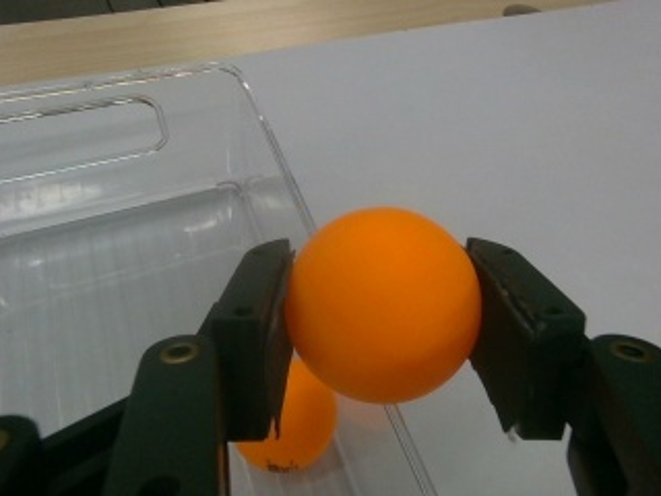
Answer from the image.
From the orange ball located at 383,304, how far is the handle cut-out located at 46,133?
265 millimetres
From pixel 401,385, how far is pixel 391,356?
7 millimetres
From pixel 48,317, how far is pixel 65,362?
24 millimetres
From pixel 560,220, how far is pixel 253,172?
187 millimetres
Find the depth of the orange ball located at 383,304.
69 millimetres
